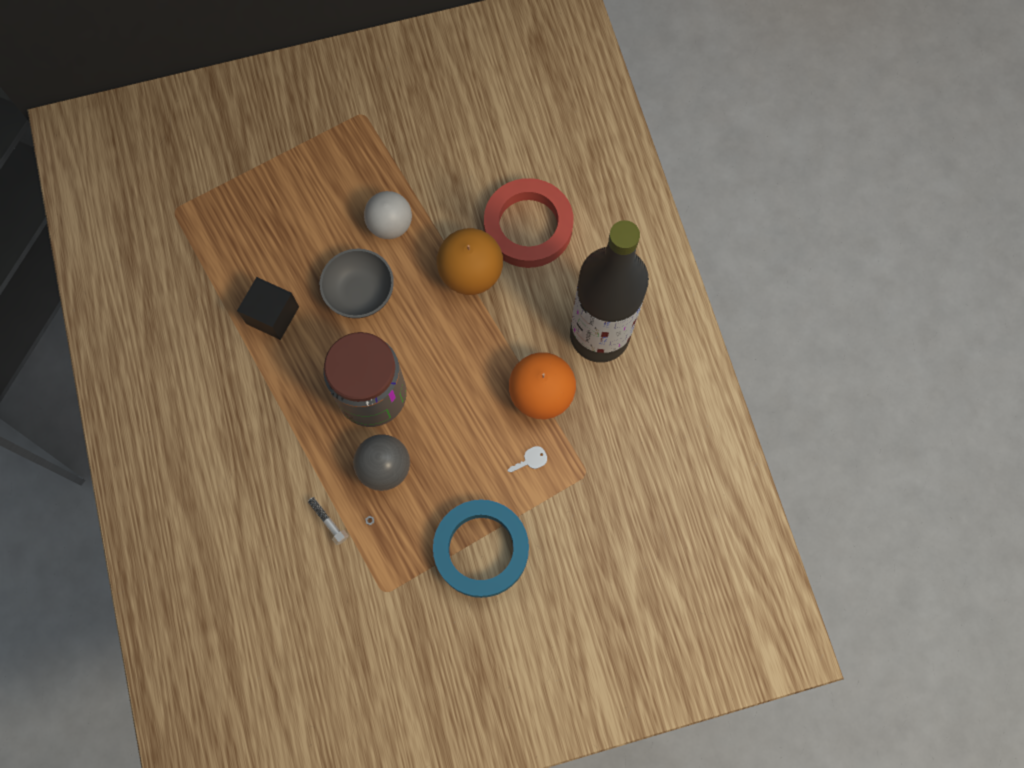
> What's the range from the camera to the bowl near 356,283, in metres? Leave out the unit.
1.36
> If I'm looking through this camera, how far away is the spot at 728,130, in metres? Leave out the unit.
2.44
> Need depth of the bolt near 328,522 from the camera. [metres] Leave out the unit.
1.26
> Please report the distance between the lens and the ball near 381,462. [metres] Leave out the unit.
1.23
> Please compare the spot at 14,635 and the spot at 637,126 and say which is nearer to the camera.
spot at 637,126
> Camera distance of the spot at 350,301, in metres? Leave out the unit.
1.35
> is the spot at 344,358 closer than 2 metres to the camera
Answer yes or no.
yes
